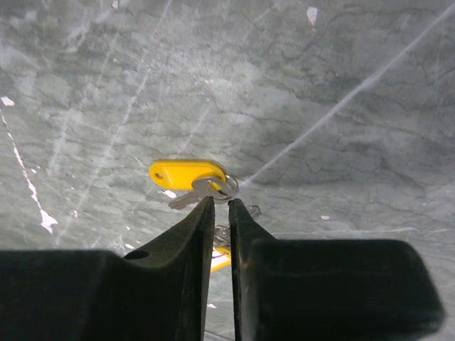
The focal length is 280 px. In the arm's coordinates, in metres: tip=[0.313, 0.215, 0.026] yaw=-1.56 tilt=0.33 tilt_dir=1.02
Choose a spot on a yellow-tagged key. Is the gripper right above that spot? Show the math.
Yellow-tagged key: at (173, 174)
Where the gripper would land: (235, 179)
Offset right in the image ≈ -0.038 m
Offset up in the image ≈ -0.003 m
Image right, in the arm's axes = (cos(yaw), sin(yaw)) = (cos(-1.56), sin(-1.56)) = (0.011, -1.000)
Image up, in the arm's axes = (-sin(yaw), cos(yaw)) = (1.000, 0.011)
Move = offset right × image right + offset up × image up = -0.038 × (0.011, -1.000) + (-0.003) × (1.000, 0.011) = (-0.003, 0.038) m
Goal = tip + move = (0.313, 0.215) + (-0.003, 0.038) = (0.310, 0.253) m
Distance to move = √((-0.003)² + 0.038²) = 0.038 m
Lined up (within 0.02 m)? 0.038 ≥ 0.02, so no
